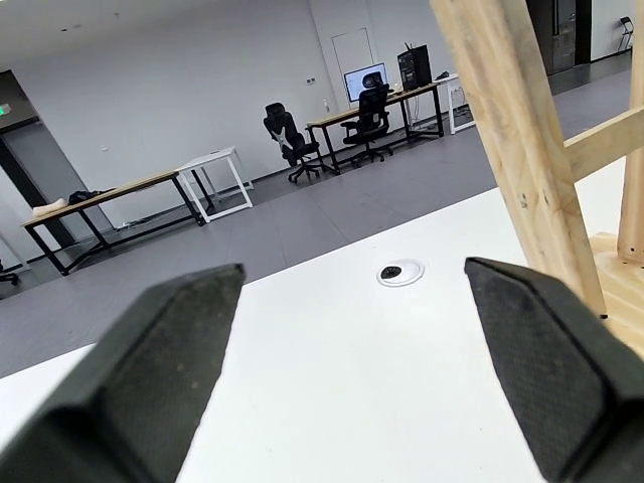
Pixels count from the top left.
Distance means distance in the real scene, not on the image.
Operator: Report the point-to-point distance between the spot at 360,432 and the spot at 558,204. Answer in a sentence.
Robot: My estimate is 207 mm.
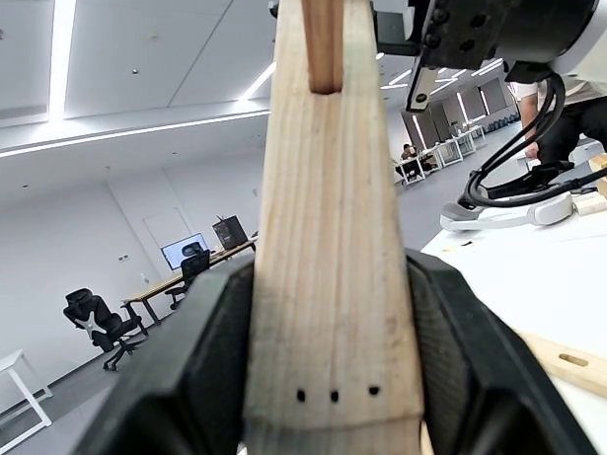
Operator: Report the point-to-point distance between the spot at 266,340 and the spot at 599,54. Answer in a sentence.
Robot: My estimate is 247 mm.
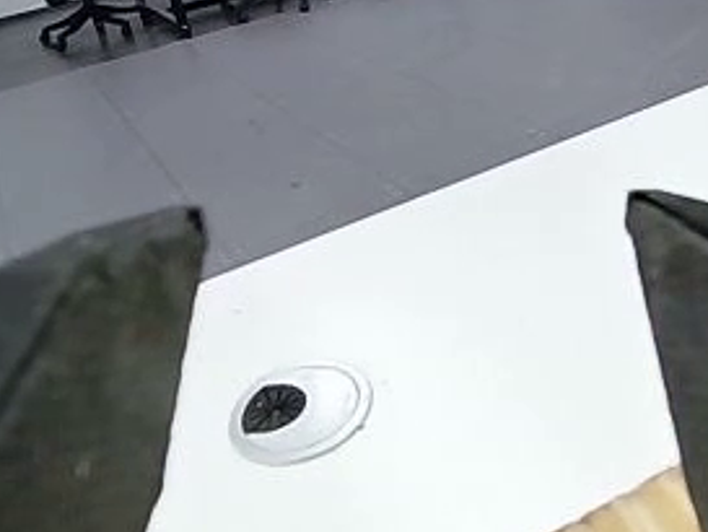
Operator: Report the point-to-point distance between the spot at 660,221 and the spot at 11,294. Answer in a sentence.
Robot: My estimate is 66 mm.
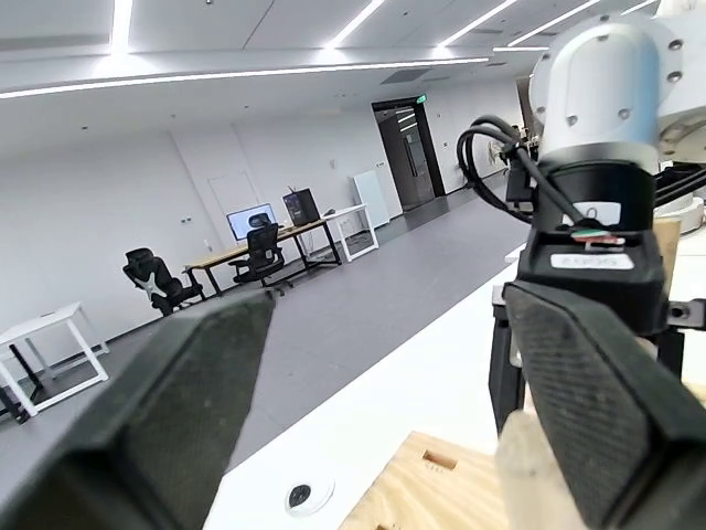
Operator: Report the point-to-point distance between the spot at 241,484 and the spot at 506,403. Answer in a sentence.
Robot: My estimate is 383 mm.
